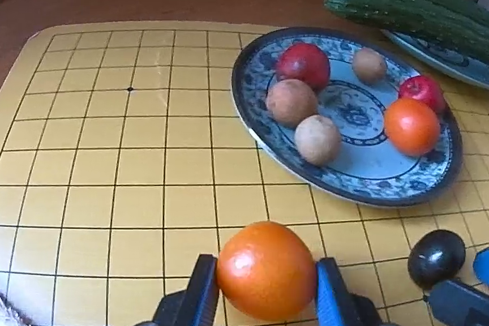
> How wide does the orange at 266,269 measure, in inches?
1.2 inches
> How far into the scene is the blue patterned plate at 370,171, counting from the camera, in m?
0.179 metres
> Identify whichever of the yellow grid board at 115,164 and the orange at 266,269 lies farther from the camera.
The yellow grid board
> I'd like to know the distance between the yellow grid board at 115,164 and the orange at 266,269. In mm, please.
97 millimetres
